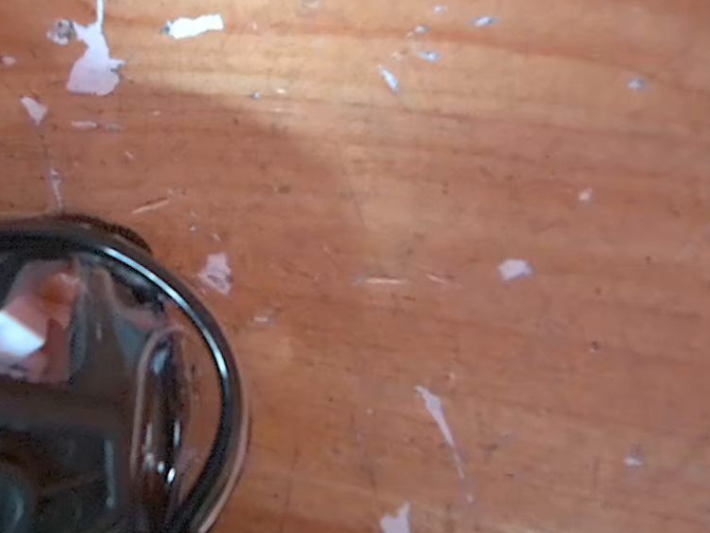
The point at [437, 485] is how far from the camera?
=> 120 millimetres
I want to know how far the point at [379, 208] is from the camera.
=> 117 millimetres
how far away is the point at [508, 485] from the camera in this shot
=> 121 millimetres
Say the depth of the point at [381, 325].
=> 118 millimetres
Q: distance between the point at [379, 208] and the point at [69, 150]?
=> 58 millimetres
